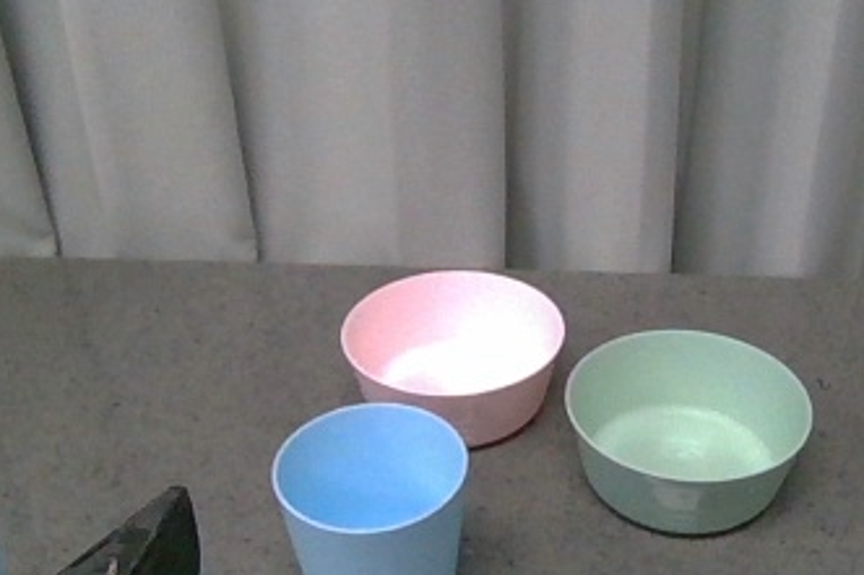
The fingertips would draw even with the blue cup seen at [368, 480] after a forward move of 273 millimetres.
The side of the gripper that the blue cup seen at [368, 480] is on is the left.
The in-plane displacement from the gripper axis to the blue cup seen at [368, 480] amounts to 74 millimetres left and 231 millimetres down.
